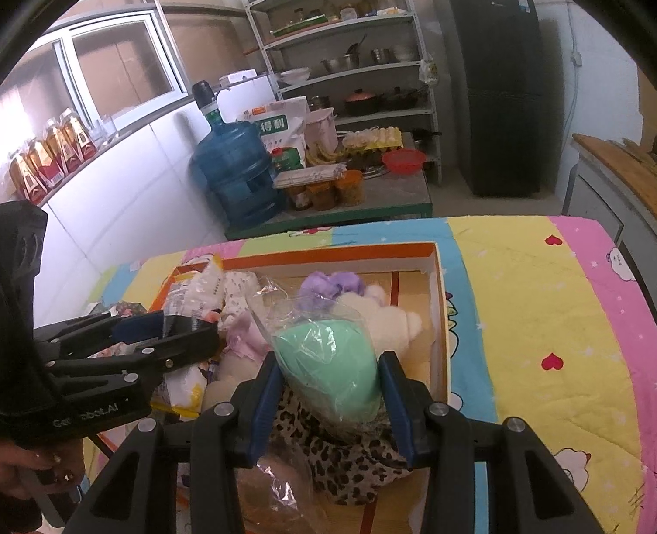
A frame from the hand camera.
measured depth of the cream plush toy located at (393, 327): 14.7 cm
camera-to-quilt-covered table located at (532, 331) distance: 15.4 cm
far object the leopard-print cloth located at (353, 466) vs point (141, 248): point (141, 248)
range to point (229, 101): 107.6 cm
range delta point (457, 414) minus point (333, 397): -2.8 cm
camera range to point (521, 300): 17.6 cm
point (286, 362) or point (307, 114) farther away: point (307, 114)
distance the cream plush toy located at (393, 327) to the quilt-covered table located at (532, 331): 11.8 cm
